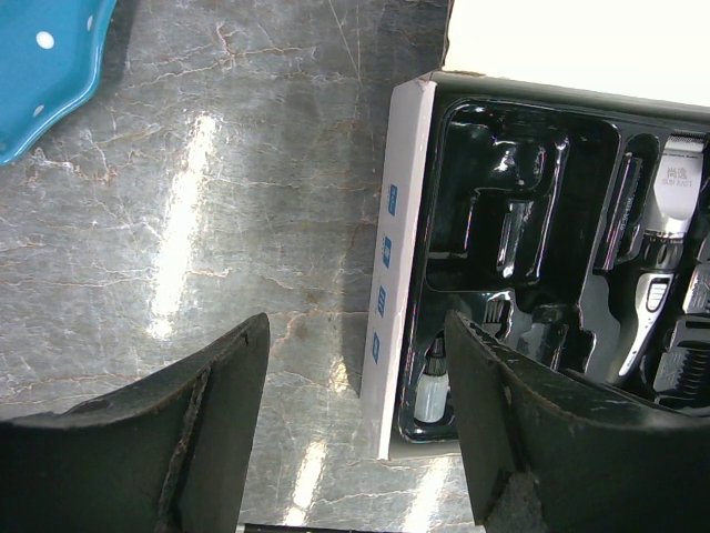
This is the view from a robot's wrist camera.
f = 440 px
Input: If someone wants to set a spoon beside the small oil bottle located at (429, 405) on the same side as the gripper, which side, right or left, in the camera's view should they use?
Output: left
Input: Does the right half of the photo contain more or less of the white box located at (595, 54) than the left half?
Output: more
